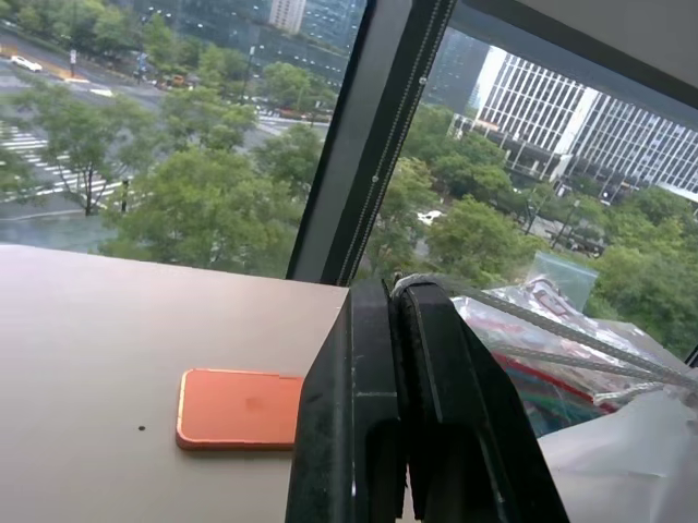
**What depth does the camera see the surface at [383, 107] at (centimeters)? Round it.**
about 83 cm

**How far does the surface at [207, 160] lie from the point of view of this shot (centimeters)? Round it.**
about 102 cm

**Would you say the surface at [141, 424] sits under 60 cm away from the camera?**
yep

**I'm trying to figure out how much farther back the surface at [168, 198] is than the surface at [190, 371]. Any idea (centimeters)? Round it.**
about 64 cm

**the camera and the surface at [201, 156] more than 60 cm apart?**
yep

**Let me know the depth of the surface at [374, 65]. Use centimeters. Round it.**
about 86 cm

